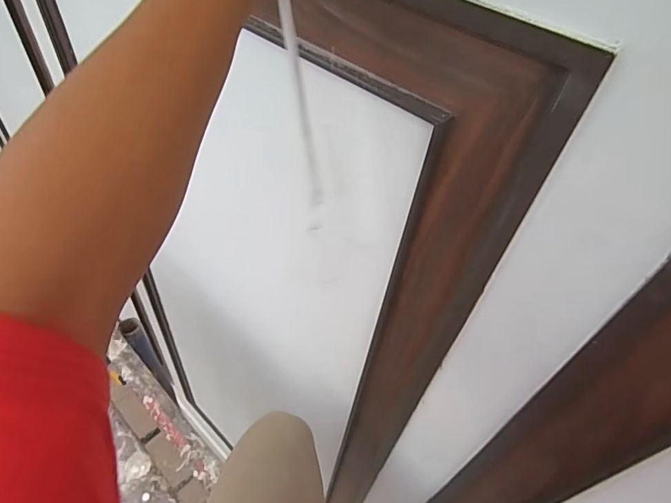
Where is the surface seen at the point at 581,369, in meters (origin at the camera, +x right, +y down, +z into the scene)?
(0.232, 0.111, 0.431)

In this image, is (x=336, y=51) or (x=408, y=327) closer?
(x=336, y=51)

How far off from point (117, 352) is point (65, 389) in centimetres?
72.4

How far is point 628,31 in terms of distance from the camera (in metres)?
0.269

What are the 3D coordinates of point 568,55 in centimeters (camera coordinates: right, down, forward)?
(15.1, -12.8, 28.7)

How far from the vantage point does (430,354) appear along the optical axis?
1.924 feet

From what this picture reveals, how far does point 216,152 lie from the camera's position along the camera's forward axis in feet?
2.837

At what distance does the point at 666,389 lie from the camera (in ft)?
1.260

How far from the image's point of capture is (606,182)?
1.075 feet

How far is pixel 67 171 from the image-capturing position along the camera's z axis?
0.187 m

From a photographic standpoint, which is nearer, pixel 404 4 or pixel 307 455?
pixel 404 4

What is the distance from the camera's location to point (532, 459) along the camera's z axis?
576 millimetres

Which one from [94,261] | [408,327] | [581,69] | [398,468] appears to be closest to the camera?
[94,261]

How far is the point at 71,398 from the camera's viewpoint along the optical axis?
183 mm

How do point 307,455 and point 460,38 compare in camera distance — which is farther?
point 307,455

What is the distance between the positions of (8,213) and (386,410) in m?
0.698

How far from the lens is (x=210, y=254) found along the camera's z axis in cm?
96.5

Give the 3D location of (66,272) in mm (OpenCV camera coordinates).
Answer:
(-117, 9, 189)

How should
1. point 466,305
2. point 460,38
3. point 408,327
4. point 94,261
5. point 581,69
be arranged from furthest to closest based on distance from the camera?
point 408,327
point 466,305
point 460,38
point 581,69
point 94,261

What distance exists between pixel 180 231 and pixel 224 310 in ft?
0.740

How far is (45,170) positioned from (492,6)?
295 millimetres

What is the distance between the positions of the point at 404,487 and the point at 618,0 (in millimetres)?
862

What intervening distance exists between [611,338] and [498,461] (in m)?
0.328
